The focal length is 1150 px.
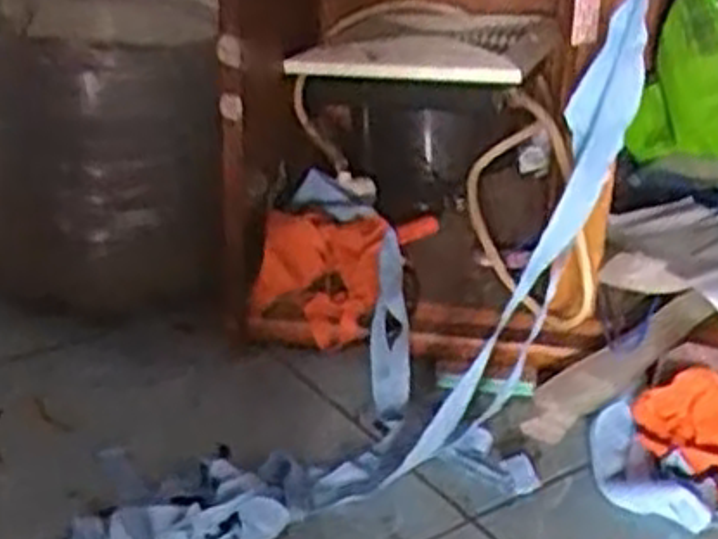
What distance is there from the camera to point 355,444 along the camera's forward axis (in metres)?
0.96

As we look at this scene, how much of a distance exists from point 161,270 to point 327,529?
309mm

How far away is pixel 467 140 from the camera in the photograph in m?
1.18

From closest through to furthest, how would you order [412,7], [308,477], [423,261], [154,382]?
[308,477]
[154,382]
[423,261]
[412,7]

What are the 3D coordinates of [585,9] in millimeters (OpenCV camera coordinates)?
(178, -205, 911)

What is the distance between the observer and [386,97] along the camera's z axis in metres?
1.19

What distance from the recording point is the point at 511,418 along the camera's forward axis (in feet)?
3.32

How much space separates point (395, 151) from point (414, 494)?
0.43 meters

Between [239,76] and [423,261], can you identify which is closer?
[239,76]

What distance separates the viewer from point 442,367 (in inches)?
41.10

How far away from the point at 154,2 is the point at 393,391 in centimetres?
58.3

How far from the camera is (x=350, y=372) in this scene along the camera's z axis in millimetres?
1025

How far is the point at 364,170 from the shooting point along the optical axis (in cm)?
123.4

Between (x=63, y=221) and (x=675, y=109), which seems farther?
(x=675, y=109)

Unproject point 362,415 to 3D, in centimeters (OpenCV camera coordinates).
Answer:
(0.3, 12.6, 99.2)

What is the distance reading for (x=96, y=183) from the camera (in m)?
1.03

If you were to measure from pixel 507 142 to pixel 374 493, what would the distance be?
45.2 cm

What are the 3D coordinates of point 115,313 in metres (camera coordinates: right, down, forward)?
(-0.225, 0.041, 1.055)

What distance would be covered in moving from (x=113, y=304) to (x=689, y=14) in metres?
0.65

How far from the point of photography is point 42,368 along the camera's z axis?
1037mm

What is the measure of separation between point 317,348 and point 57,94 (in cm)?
32.6

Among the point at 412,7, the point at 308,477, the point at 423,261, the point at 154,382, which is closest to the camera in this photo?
the point at 308,477

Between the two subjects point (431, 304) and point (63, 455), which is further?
point (431, 304)
